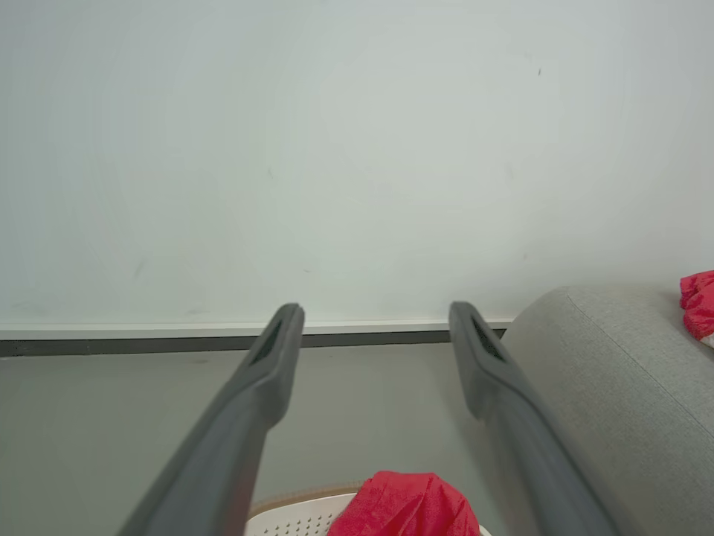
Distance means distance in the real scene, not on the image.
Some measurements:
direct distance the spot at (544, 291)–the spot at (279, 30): 79.4 cm
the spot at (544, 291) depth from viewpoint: 88.9 cm
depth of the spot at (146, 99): 49.2 cm
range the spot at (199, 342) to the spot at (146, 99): 44.0 cm
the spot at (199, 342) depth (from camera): 72.3 cm
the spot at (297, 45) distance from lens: 49.8 cm
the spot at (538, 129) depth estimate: 64.5 cm
